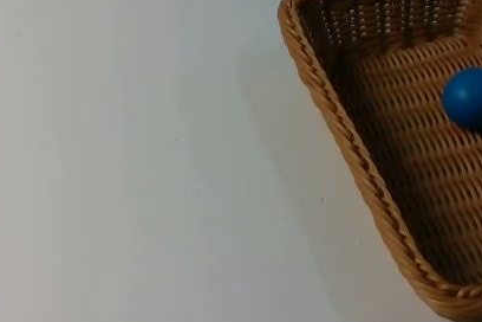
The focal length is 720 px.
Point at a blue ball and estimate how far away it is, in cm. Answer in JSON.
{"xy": [473, 94], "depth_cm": 51.3}
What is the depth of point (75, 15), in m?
0.640
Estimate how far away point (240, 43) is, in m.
0.619
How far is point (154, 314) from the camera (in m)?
0.444
